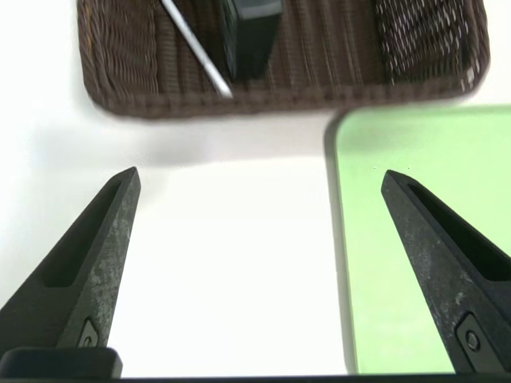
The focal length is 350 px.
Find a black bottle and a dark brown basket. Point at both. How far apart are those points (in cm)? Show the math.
Black bottle: pixel (249, 35), depth ≈ 26.3 cm
Dark brown basket: pixel (268, 99), depth ≈ 24.8 cm
Offset in the image plane ≈ 5.5 cm
Depth offset = 26.3 − 24.8 = 1.5 cm
Total distance = √(offset in the image plane² + depth offset²) = √(5.5² + 1.5²) = 5.7 cm
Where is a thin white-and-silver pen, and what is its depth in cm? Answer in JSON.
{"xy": [197, 47], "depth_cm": 35.0}
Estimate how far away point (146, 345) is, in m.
0.31
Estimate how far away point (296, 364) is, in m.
0.30
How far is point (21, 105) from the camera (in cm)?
35.6
